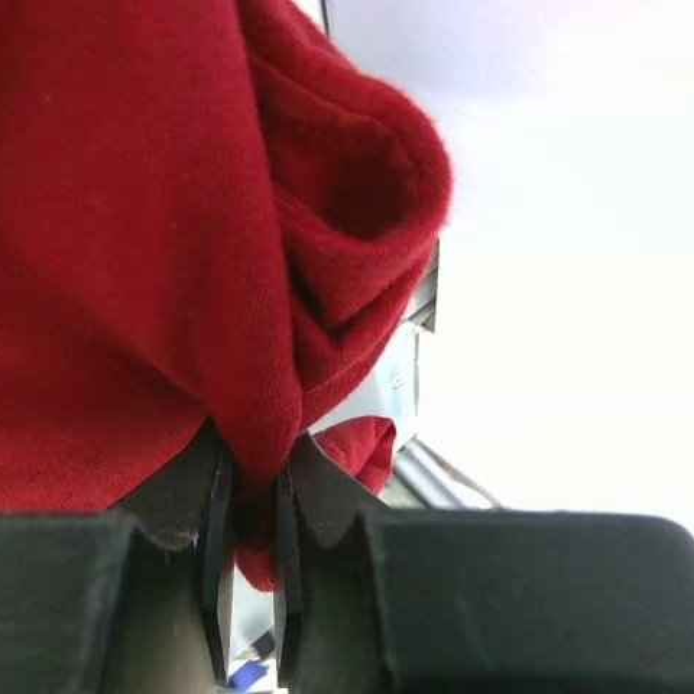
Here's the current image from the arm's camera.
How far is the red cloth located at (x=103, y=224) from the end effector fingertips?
66 millimetres, roughly.

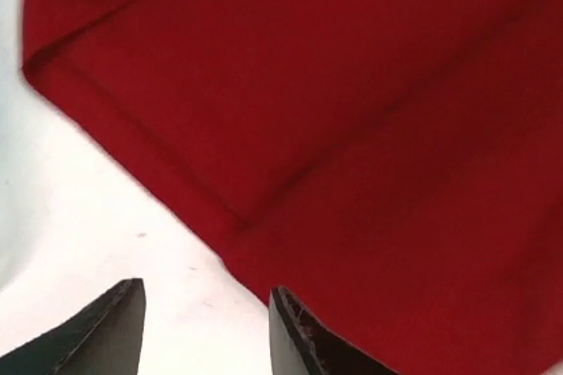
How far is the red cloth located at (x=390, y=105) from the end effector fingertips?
111 millimetres, roughly.

